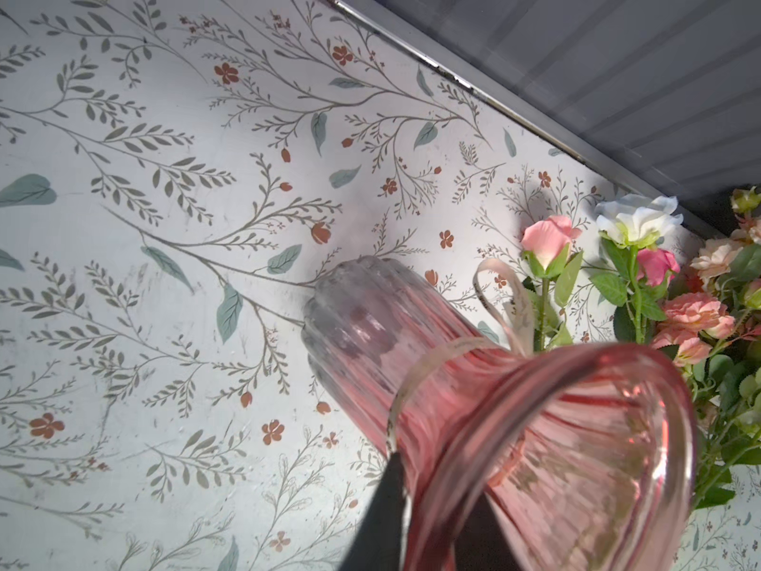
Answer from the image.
what's the side-to-side gap from the fingers to the pink rose at pixel (656, 260) -> right: 11.2 in
